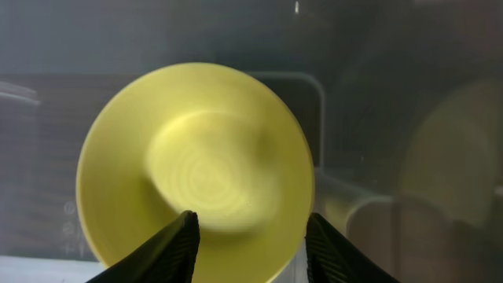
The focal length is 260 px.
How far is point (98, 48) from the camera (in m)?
0.203
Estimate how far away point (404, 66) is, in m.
0.183
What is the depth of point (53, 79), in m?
0.201
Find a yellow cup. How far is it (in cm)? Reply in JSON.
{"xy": [196, 148], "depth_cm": 16.9}
